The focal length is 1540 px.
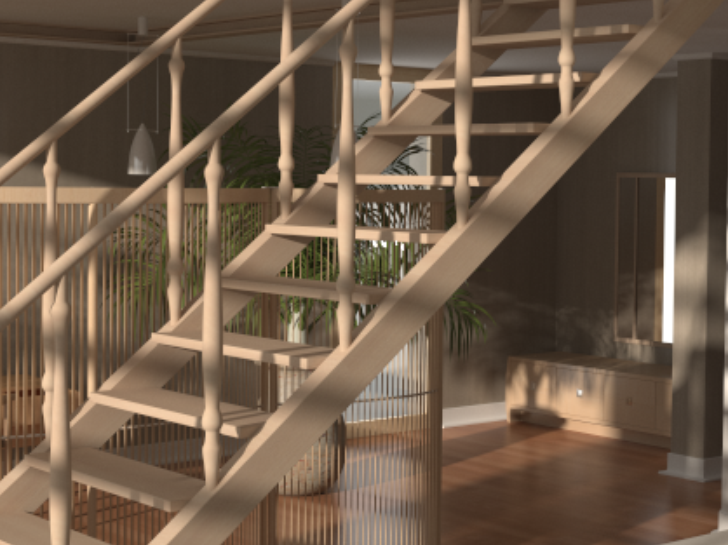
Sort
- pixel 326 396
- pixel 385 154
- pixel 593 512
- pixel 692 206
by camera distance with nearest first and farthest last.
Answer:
pixel 326 396 < pixel 385 154 < pixel 593 512 < pixel 692 206

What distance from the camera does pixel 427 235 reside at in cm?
455

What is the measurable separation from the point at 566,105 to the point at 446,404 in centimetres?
586

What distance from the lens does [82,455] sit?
4760 mm

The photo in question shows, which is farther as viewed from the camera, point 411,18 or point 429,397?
point 411,18

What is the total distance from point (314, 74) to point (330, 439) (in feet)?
8.58

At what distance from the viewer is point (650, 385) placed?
9.55 meters

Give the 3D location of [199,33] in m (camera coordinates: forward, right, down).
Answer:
(8.27, -0.86, -1.26)

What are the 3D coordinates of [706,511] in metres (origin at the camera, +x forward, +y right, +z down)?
(7.78, 1.74, 1.22)

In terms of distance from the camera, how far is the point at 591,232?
1072cm

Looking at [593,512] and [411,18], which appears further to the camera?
[593,512]

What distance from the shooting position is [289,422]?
13.8 feet

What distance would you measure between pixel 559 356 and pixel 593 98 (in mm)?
5939

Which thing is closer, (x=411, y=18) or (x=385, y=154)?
(x=385, y=154)

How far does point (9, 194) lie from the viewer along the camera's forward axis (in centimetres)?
492

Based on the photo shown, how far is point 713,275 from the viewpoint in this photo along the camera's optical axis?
28.0 ft

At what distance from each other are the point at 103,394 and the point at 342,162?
1.13 m

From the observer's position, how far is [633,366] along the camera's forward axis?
10.0m

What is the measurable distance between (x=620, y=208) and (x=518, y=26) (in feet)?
15.7

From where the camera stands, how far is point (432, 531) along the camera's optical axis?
6.04 m

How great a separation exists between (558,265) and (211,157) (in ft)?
23.6

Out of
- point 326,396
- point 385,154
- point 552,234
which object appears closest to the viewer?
point 326,396

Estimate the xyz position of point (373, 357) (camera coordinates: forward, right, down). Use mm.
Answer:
(4368, 30, 239)
